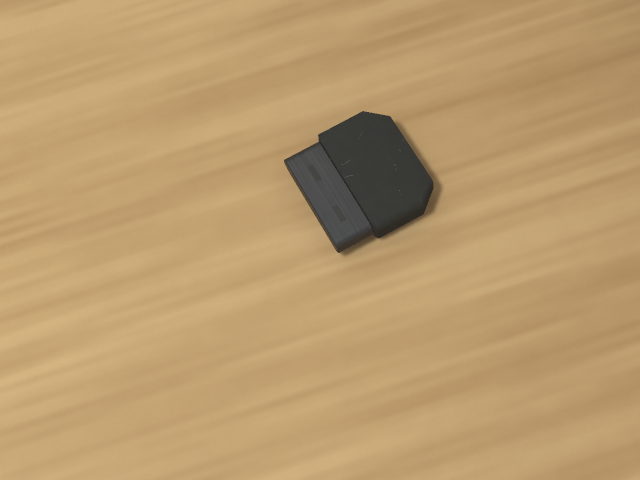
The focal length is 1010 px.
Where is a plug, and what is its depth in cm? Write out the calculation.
Position in the image: (361, 179)
Edge pixels: (332, 128), (393, 230)
Span in pixels = sqrt((393 - 332)^2 + (230 - 128)^2) = 119 px
Physical span ≈ 3.5 cm
Distance = focal length * physical span / span in pixels = 1010 * 3.5 / 119 = 29.7 cm
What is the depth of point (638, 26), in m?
0.30
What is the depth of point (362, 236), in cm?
28.0
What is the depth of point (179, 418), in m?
0.27
